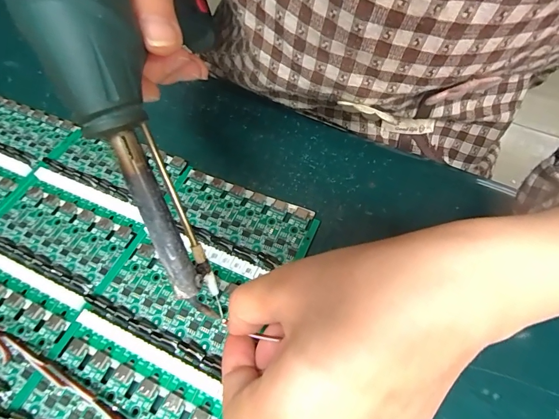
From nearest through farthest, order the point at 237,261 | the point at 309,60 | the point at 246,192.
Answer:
the point at 309,60
the point at 237,261
the point at 246,192

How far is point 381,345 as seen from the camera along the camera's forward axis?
0.380 feet

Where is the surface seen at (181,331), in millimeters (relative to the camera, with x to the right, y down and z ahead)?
(-55, 69, 195)

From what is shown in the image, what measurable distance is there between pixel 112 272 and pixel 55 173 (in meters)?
0.10

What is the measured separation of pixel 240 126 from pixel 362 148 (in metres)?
0.10

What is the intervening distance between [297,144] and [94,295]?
0.553ft

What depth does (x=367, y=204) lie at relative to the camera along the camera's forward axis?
23.4 cm

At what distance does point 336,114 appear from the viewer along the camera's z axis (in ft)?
0.87

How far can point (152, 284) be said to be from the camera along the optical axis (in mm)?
210

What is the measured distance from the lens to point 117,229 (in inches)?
9.09

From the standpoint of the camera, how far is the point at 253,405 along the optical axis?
0.12 meters

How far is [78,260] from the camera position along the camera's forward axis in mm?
220

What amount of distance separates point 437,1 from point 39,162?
276 millimetres

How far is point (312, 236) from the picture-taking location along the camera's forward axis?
22.2 cm

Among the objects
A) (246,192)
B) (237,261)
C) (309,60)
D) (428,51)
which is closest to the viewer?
(428,51)

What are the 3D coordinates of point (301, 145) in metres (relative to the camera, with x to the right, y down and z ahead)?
(0.016, -0.048, 0.261)

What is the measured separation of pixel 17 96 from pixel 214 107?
17.6cm

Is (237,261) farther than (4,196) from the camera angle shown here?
No

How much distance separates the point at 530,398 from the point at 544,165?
0.12m

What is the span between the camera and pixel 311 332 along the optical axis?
125 millimetres

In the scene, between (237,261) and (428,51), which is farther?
(237,261)

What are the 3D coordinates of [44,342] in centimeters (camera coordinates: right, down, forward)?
(-13.2, 7.4, 19.4)

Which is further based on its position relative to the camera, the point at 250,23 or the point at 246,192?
the point at 246,192
